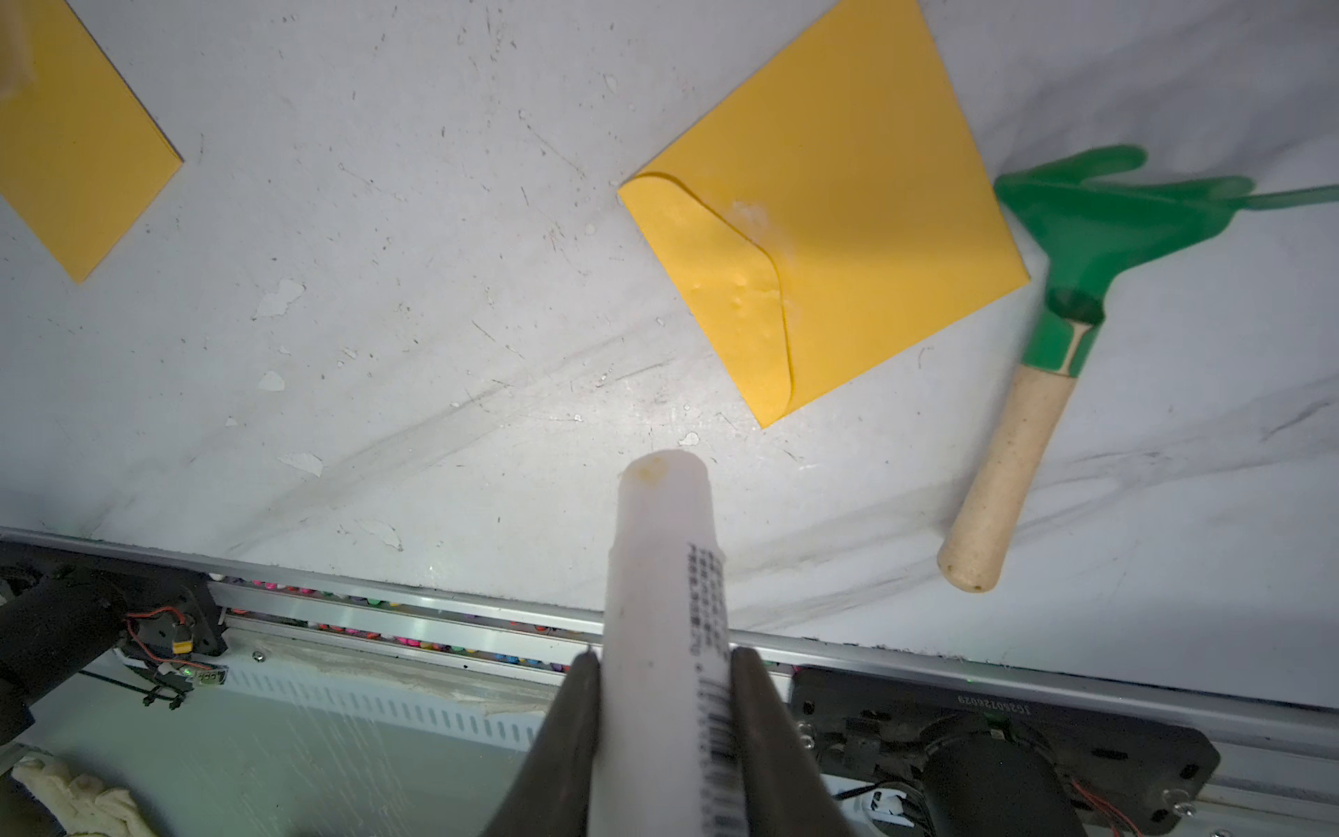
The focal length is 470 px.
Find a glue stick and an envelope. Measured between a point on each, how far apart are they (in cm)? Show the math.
Glue stick: at (667, 789), depth ≈ 6.5 cm
Envelope: at (816, 213), depth ≈ 17.3 cm
Offset in the image plane ≈ 12.9 cm
Depth offset = 17.3 - 6.5 = 10.8 cm
Distance = √(offset in the image plane² + depth offset²) = √(12.9² + 10.8²) = 16.8 cm
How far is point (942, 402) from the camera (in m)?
0.192
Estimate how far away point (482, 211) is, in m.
0.196
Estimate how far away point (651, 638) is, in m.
0.081
